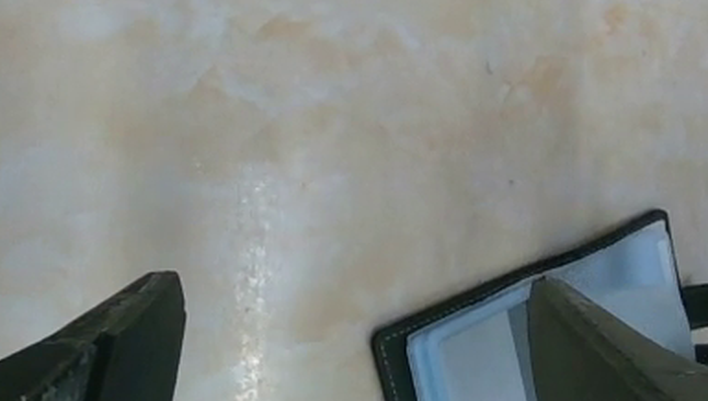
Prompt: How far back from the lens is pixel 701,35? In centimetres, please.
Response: 37 cm

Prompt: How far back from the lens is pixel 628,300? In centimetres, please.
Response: 34 cm

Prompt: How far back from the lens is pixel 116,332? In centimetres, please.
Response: 11 cm

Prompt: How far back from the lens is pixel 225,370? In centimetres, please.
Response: 26 cm

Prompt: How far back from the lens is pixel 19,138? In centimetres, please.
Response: 23 cm

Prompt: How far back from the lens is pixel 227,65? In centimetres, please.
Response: 26 cm

